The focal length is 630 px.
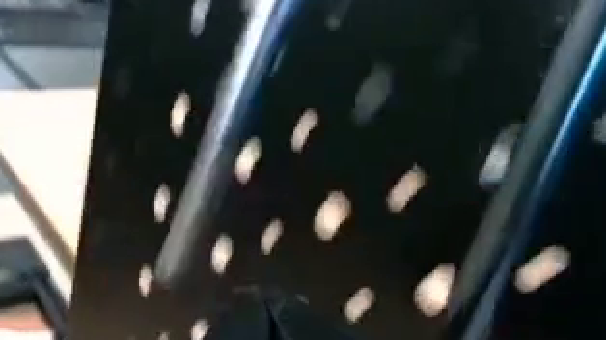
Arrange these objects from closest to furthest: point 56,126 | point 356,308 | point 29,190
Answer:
point 356,308 < point 29,190 < point 56,126

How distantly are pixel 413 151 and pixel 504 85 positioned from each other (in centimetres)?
2.0

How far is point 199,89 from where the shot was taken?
0.15 metres

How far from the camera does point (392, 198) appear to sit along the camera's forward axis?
12.7 centimetres

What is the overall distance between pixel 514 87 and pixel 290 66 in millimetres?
47

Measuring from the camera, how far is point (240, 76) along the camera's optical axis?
14.5 centimetres

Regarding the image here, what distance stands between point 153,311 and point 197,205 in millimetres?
39

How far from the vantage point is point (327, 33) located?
0.438 feet

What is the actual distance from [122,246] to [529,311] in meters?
0.11

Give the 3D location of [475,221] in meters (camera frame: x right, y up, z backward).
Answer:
(0.031, -0.009, -0.118)

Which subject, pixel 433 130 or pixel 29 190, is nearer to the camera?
pixel 433 130

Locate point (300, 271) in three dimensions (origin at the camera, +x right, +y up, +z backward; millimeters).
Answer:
(-1, -23, -141)

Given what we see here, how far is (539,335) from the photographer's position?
114 mm

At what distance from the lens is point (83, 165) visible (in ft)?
2.70

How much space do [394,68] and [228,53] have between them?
41mm

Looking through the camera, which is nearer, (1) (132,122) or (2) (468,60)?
(2) (468,60)

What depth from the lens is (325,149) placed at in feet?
0.45

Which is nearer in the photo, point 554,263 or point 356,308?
point 554,263

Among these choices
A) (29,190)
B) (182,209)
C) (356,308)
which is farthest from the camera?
(29,190)

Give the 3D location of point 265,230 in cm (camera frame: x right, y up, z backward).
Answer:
(-0.9, -1.4, -14.7)

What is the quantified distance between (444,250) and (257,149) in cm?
4.9

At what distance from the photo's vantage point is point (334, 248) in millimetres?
136

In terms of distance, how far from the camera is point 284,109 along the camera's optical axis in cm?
14.1
